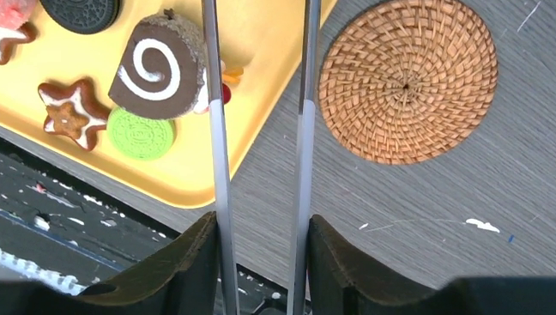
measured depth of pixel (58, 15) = 21 cm
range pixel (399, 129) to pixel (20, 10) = 24 cm
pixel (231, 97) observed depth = 25 cm
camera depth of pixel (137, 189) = 27 cm
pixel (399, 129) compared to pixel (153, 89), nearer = pixel (153, 89)
